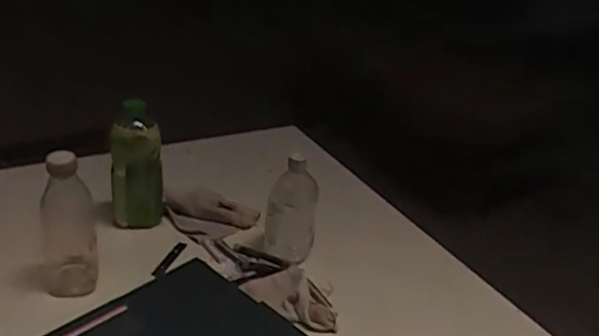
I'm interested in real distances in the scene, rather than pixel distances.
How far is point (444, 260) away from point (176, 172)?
21.39 inches

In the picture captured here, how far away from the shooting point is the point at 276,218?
100.7 cm

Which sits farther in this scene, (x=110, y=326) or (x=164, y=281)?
(x=164, y=281)

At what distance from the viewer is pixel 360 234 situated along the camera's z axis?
123.3 cm

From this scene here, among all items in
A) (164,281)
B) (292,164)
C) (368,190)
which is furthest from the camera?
(368,190)

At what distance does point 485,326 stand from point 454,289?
86mm

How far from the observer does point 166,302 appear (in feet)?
2.75

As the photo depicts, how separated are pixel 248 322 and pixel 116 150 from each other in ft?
1.27

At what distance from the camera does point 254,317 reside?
0.85 m

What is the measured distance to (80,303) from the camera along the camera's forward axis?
3.108ft

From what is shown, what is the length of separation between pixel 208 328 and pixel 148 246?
31.9 centimetres

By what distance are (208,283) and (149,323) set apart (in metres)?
0.13

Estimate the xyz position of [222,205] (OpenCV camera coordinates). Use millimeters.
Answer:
(-141, 69, 1134)

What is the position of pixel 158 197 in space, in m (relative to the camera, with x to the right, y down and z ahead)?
(-0.251, 0.052, 1.109)

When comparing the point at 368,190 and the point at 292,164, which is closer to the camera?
the point at 292,164

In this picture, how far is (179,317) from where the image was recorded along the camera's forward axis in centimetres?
81.1

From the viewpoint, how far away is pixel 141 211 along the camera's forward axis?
1.07 metres

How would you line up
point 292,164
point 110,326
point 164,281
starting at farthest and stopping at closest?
point 292,164, point 164,281, point 110,326

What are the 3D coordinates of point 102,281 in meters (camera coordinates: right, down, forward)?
(-0.315, 0.182, 0.993)

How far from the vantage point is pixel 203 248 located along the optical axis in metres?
1.06

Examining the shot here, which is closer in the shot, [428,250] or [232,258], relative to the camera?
[232,258]

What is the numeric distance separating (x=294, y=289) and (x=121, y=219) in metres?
0.35

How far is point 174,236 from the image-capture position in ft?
3.59
